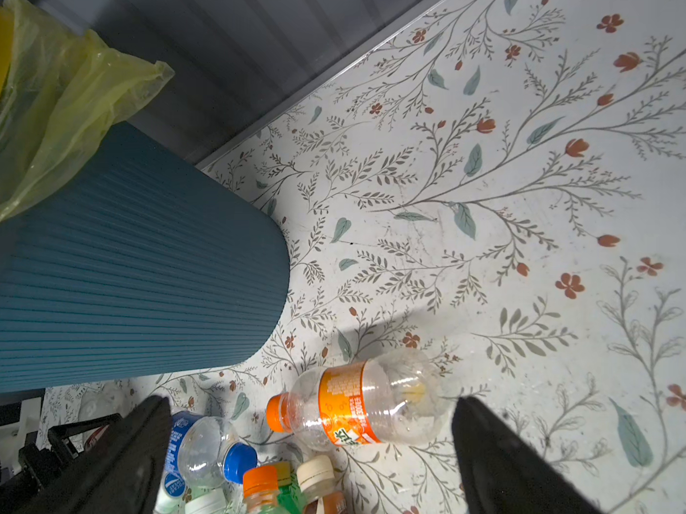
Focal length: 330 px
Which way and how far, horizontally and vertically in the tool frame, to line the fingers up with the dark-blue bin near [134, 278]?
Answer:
left 0.125 m, down 0.051 m
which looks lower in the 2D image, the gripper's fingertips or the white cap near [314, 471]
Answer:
the white cap near [314, 471]
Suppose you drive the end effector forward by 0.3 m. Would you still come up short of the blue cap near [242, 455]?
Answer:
no
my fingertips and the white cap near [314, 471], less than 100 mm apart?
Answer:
no
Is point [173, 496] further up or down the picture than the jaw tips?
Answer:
down
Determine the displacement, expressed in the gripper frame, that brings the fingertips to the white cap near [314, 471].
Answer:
right 0.005 m, down 0.222 m, forward 0.106 m
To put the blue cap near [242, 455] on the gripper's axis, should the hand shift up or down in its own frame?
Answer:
down
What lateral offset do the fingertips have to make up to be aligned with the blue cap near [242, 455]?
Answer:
left 0.066 m
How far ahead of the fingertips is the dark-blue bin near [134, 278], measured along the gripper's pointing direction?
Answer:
0.137 m
